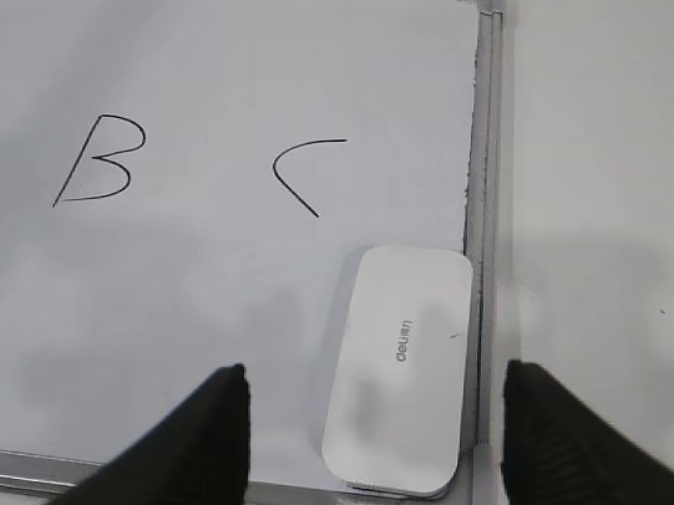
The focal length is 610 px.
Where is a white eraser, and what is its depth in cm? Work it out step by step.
Pixel: (401, 368)
Edge pixels: (337, 358), (464, 378)
Apparent span = √((464 − 337)² + (378 − 358)²) = 129 px
True span ≈ 6.0 cm
Distance = focal length × true span / apparent span = 610 × 6.0 / 129 = 28.4 cm
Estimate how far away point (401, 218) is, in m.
0.379
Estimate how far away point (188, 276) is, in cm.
36.5
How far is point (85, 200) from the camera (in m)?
0.405
